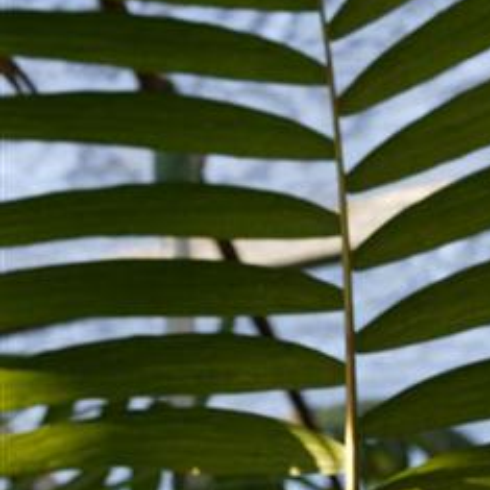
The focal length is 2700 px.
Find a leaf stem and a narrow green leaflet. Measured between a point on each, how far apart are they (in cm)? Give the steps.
Leaf stem: pixel (349, 272), depth ~ 123.7 cm
Narrow green leaflet: pixel (174, 445), depth ~ 120.0 cm
Offset across the image ~ 10.9 cm
Depth offset = 123.7 - 120.0 = 3.7 cm
Straight-line distance = sqrt(offset across the image**2 + depth offset**2) = sqrt(10.9**2 + 3.7**2) = 11.5 cm
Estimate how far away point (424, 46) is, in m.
1.29
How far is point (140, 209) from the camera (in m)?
1.24
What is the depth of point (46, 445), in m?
1.21
